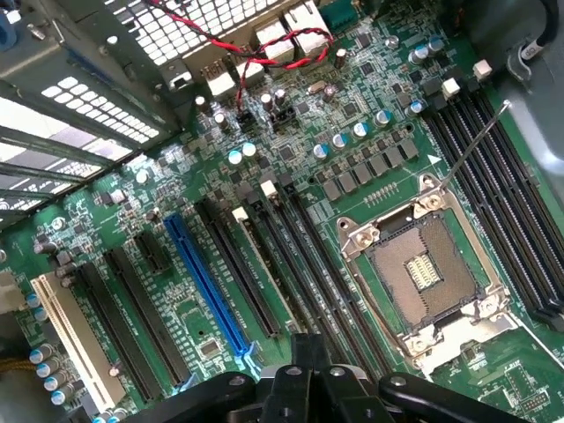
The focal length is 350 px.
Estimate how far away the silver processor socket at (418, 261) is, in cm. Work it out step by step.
Actual size ~ 8.6 cm
Endpoints: (391, 212), (463, 344)
Apparent size = sqrt((463 - 391)**2 + (344 - 212)**2) = 150 px
Depth = focal length * actual size / apparent size = 350 * 8.6 / 150 = 20.1 cm
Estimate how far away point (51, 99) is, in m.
0.12
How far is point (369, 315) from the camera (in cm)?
20.8
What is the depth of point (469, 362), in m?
0.21
